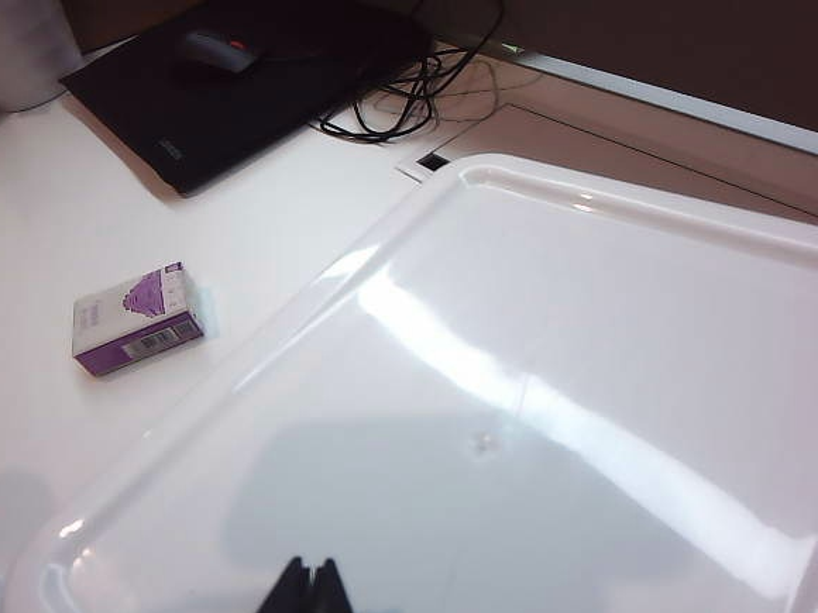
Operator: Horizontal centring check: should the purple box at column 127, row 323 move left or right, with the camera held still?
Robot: right
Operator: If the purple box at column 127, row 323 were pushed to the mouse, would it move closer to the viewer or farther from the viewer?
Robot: farther
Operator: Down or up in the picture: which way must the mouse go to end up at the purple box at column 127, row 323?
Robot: down
